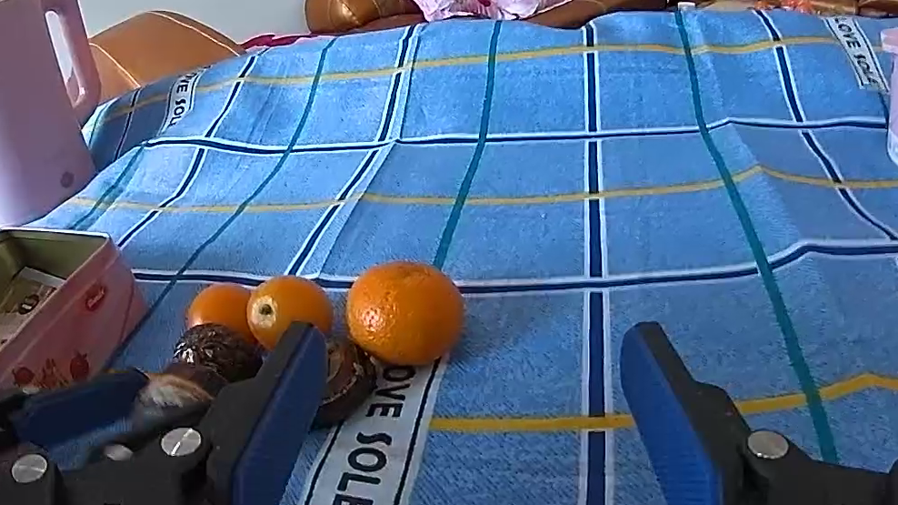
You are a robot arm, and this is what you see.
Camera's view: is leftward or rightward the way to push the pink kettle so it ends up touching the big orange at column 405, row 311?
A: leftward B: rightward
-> B: rightward
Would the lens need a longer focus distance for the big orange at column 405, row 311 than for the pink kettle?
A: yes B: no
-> B: no
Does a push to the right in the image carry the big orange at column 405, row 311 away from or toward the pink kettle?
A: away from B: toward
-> A: away from
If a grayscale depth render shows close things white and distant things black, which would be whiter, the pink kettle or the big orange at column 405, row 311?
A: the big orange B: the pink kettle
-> A: the big orange
